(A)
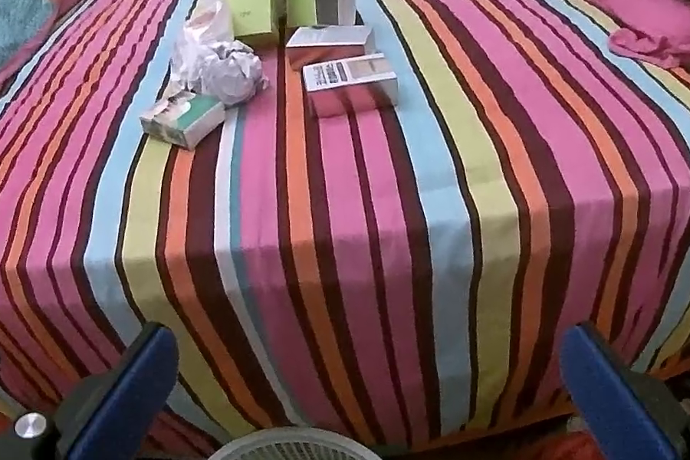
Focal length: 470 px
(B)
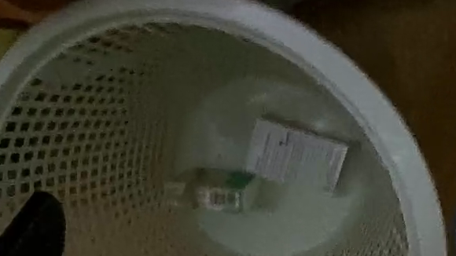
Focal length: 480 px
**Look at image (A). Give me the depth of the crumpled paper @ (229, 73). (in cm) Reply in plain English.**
Close to 40.1 cm.

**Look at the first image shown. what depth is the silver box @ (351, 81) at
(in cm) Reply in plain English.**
Somewhere near 39.5 cm.

